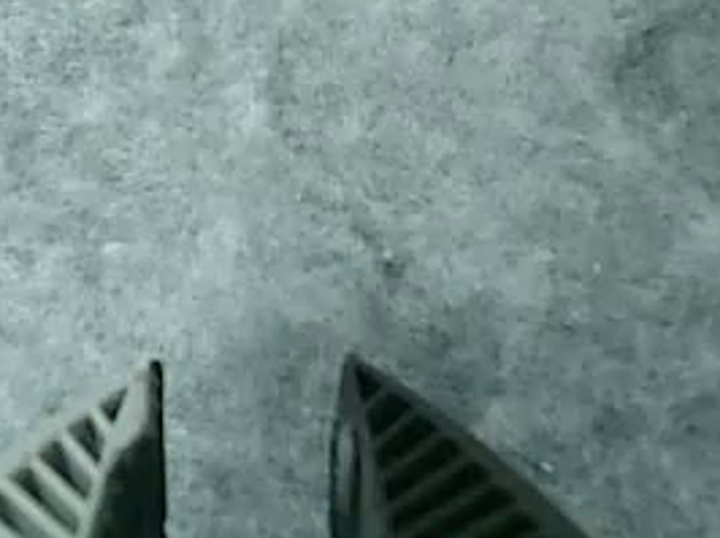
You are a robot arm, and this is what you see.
| distance from camera to the spot at pixel x=247, y=496 | 140 mm. |
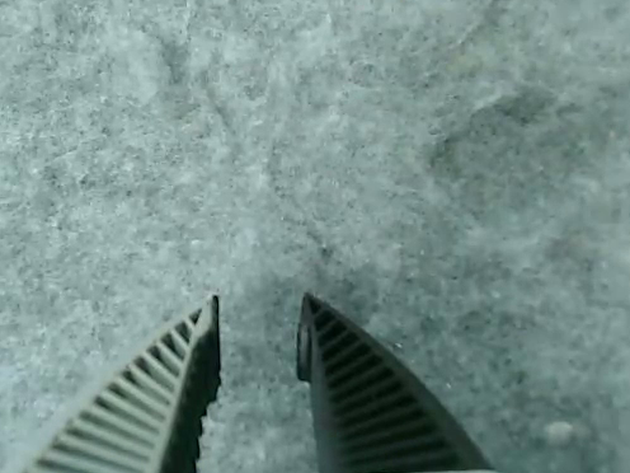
| distance from camera to the spot at pixel x=55, y=106 | 156 mm. |
